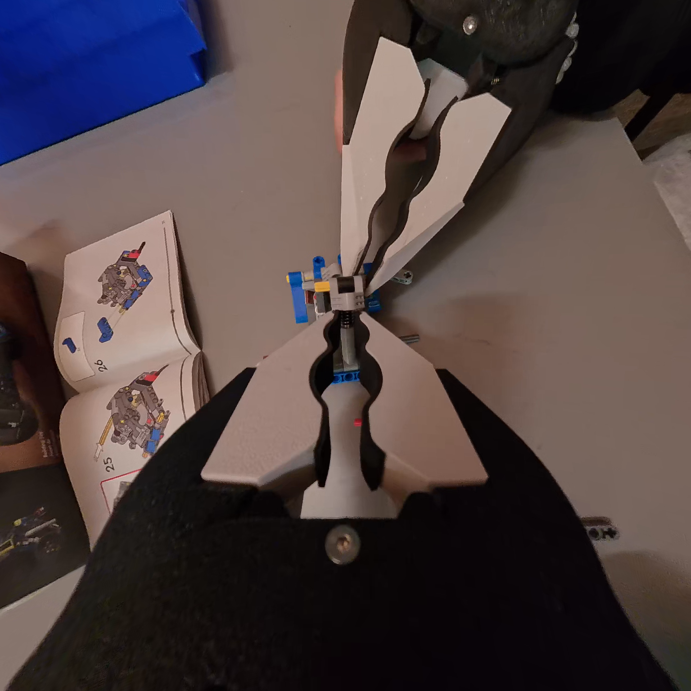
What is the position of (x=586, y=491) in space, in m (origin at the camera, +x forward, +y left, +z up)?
(0.165, -0.138, -0.083)

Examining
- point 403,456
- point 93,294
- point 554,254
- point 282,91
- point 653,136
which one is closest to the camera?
point 403,456

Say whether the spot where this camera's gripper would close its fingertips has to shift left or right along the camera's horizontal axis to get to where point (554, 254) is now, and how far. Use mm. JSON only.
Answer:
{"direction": "right", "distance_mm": 141}

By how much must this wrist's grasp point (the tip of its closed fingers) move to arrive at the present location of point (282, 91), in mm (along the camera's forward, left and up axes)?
(108, 56, 214)

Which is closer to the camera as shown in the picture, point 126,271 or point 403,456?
point 403,456

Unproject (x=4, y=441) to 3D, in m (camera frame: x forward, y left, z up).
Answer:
(0.178, 0.210, -0.059)

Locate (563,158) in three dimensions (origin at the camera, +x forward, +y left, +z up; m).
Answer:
(0.208, -0.156, 0.134)

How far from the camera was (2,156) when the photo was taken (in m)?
0.289

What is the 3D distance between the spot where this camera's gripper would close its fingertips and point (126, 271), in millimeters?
204

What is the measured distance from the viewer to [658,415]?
168mm

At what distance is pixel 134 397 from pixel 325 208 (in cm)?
19.6

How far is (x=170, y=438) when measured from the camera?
0.073 m

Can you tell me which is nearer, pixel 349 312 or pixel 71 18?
pixel 349 312

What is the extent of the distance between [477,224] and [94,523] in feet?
1.112

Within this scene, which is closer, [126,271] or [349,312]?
[349,312]

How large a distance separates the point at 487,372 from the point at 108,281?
29.8 cm

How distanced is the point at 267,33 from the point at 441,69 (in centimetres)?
25.3

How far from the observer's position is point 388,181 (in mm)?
227

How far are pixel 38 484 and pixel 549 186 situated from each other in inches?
15.56

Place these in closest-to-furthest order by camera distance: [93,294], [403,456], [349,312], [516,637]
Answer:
[516,637]
[403,456]
[349,312]
[93,294]

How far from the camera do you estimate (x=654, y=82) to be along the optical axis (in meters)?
0.206

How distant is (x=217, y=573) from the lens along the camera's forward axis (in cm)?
4.6

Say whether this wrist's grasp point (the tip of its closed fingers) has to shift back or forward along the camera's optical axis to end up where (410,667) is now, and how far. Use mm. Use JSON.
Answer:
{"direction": "back", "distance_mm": 115}

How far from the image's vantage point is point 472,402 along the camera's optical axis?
84mm

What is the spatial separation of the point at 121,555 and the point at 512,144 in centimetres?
18.9

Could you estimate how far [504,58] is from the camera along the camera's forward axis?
0.392 feet

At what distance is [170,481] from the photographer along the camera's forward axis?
6.4cm
